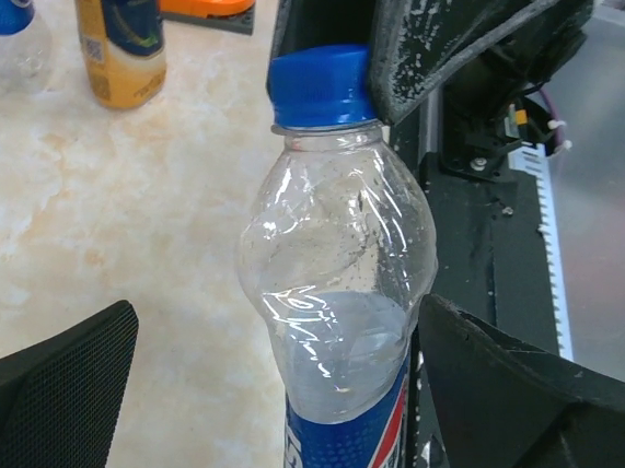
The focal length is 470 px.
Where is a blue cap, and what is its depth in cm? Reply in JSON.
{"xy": [316, 77], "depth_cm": 11.2}
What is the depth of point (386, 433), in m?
0.130
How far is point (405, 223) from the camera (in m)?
0.119
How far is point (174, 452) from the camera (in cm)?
28.9
